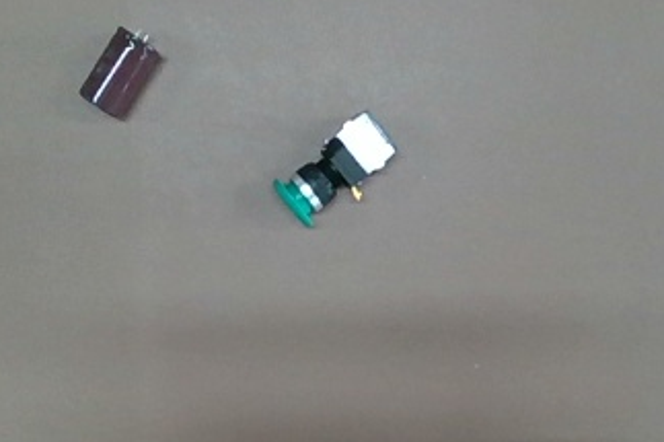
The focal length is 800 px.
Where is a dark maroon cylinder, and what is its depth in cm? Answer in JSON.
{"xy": [126, 68], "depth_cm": 50.4}
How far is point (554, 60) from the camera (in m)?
0.524
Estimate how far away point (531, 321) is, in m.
0.552
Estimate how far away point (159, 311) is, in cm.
55.2
